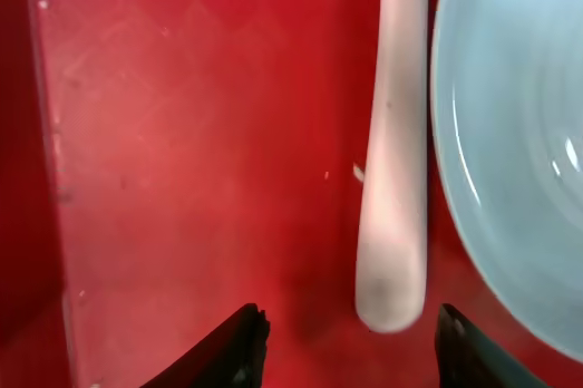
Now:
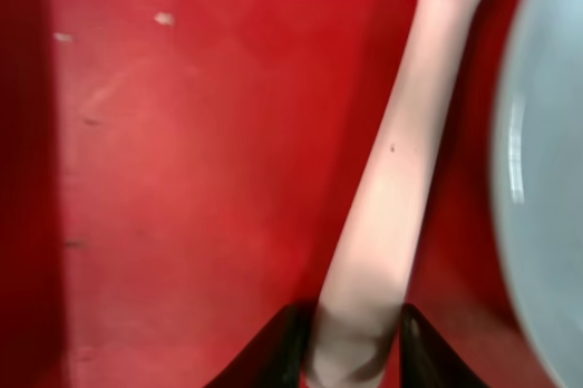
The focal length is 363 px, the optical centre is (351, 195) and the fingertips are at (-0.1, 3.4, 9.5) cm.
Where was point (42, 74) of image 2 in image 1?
[29, 39]
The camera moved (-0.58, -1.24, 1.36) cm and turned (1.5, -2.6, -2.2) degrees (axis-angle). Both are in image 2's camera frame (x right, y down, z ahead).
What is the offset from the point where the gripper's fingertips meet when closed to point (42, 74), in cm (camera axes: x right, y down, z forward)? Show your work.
Match in image 1: (29, 39)
Lens distortion: small
Corrected for the turn = (29, 39) rotated by (-1.5, 2.6, 2.2) degrees = (66, 44)
Shift in y = 44 − 74 = -30 px
Pixels from centre = 44 − 195 = -151 px
Depth = (focal length × move down − pixels from centre × move ahead) ÷ shift = (363 × (-1.24) − (-151) × 1.36) ÷ (-30) = (-450.12 − (-205.36)) ÷ (-30) = -244.76 ÷ (-30) = 8.2 cm
Right of the camera ≈ -7.1 cm
Down from the camera ≈ -2.8 cm
Offset = (right, down, depth) − fingertips = (-7.1, -2.8, 8.2) − (-0.1, 3.4, 9.5) = (-7.0, -6.2, -1.3) cm
Between the fingers? no
